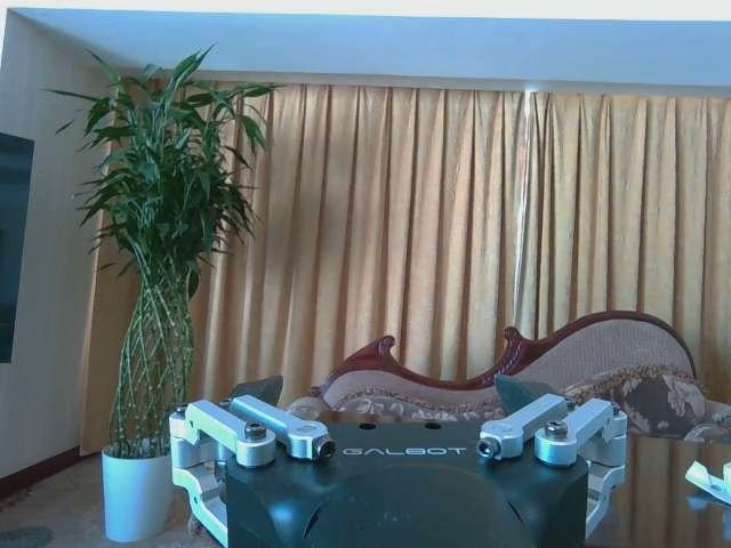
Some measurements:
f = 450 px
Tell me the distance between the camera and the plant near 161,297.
around 2.0 meters
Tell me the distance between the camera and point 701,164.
around 2.6 meters
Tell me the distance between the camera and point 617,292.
around 2.6 meters
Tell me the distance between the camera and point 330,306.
around 2.6 meters
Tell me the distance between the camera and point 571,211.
around 2.6 meters
